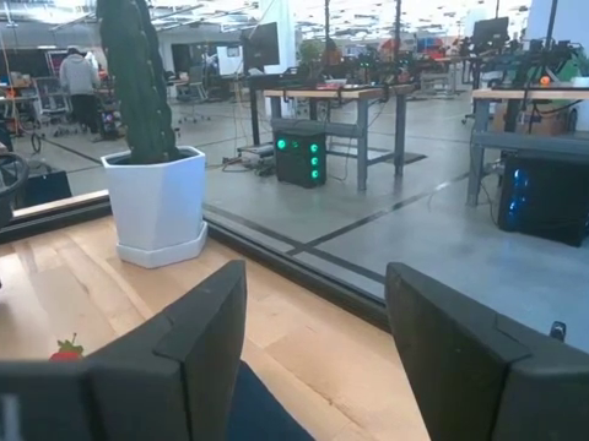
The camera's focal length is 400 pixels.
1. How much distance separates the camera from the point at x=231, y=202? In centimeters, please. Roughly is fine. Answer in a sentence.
The z-distance from the camera to the point at x=231, y=202 is 292 cm.
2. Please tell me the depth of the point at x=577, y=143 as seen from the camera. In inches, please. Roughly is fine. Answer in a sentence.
Measured from the camera, the point at x=577, y=143 is 81 in away.
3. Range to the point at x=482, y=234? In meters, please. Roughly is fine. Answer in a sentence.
The depth of the point at x=482, y=234 is 2.28 m.
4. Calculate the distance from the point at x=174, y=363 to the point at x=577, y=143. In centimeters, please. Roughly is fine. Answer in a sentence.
The straight-line distance between the point at x=174, y=363 and the point at x=577, y=143 is 250 cm.
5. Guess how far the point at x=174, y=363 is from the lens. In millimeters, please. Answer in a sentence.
The camera sees the point at x=174, y=363 at a depth of 55 mm.
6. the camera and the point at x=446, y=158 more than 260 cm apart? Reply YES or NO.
YES
